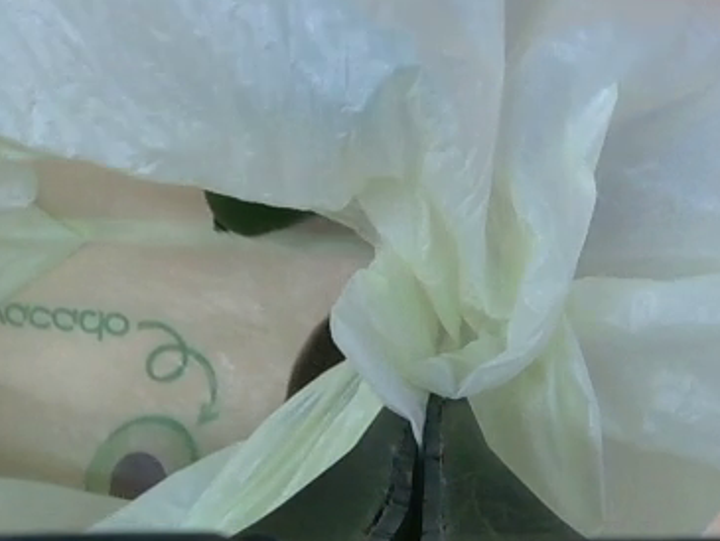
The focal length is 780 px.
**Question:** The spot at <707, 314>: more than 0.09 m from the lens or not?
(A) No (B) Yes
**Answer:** (B)

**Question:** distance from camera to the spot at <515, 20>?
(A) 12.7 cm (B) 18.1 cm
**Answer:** (B)

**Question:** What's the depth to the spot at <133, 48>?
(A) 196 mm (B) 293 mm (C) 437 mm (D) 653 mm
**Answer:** (A)

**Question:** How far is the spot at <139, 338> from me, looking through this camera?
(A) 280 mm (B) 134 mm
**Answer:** (A)

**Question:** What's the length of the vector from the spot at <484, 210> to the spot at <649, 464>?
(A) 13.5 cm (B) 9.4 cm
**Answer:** (B)

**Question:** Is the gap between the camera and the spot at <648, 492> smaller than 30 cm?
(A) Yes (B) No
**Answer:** (A)

